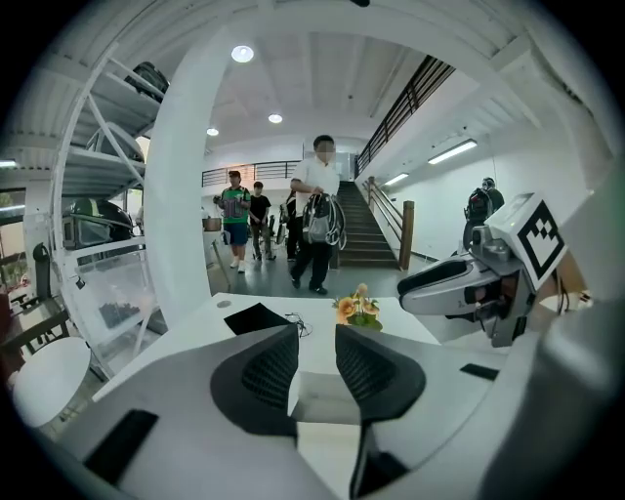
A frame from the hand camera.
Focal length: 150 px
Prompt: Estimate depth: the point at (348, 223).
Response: roughly 3.50 metres

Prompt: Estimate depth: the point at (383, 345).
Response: roughly 0.06 metres

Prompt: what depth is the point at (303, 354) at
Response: roughly 0.31 metres

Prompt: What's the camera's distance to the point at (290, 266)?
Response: roughly 2.71 metres

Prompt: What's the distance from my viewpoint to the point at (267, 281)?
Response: roughly 2.01 metres

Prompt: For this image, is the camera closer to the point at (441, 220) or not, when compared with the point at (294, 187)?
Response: nope

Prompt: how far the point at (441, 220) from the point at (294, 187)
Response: roughly 3.36 metres

